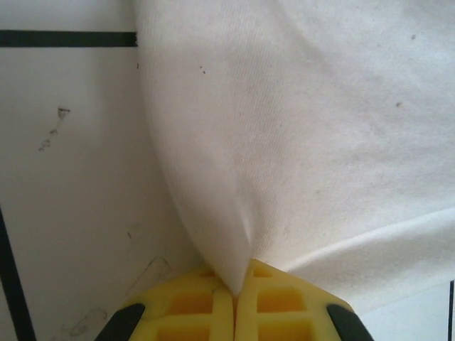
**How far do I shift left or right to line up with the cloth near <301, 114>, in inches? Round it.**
1 in to the right

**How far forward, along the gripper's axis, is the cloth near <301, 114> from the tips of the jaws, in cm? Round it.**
3 cm

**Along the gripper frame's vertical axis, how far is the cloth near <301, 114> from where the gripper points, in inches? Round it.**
2 in up

